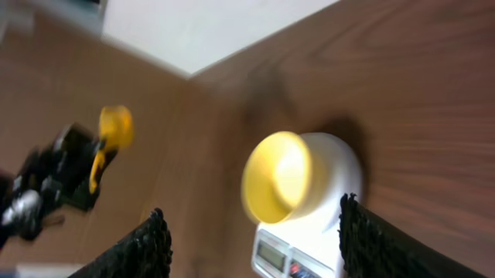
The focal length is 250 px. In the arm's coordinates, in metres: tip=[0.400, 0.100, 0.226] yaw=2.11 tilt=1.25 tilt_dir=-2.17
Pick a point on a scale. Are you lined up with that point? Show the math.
Scale: at (296, 250)
Spot straight below the gripper: (457, 276)
Error right in the image ≈ -0.160 m
Error up in the image ≈ 0.041 m
Image right, in the arm's axes = (cos(yaw), sin(yaw)) = (cos(2.11), sin(2.11)) = (-0.513, 0.858)
Image up, in the arm's axes = (-sin(yaw), cos(yaw)) = (-0.858, -0.513)
Move = error right * image right + error up * image up = -0.160 * (-0.513, 0.858) + 0.041 * (-0.858, -0.513) = (0.047, -0.158) m
Goal = tip + move = (0.400, 0.100) + (0.047, -0.158) = (0.447, -0.058) m
Length of the move = sqrt(0.047^2 + (-0.158)^2) = 0.165 m
Lined up (within 0.02 m)? 0.165 >= 0.02, so no
